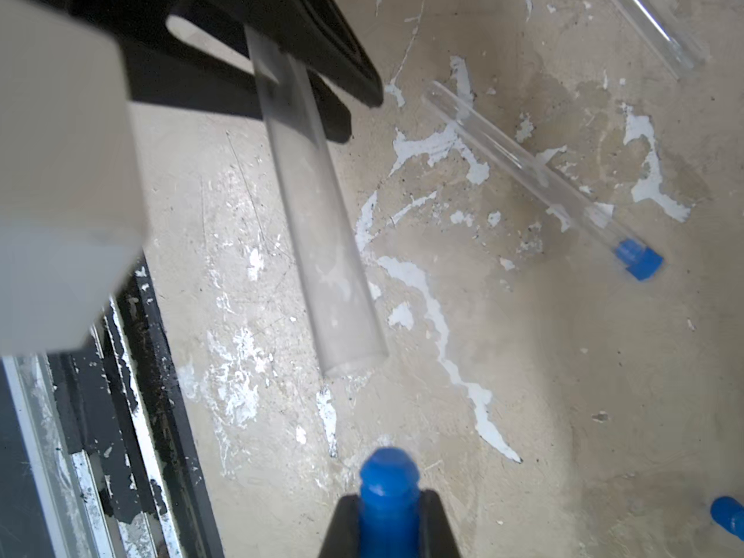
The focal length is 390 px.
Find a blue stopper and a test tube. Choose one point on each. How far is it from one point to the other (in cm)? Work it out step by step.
Blue stopper: pixel (390, 472), depth ~ 8.7 cm
Test tube: pixel (576, 210), depth ~ 22.9 cm
Gap in the image plane ~ 13.9 cm
Depth gap = 22.9 - 8.7 = 14.2 cm
Distance = sqrt(gap in the image plane**2 + depth gap**2) = sqrt(13.9**2 + 14.2**2) = 19.9 cm
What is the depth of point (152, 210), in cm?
25.7
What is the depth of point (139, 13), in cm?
9.1
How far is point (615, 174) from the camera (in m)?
0.23
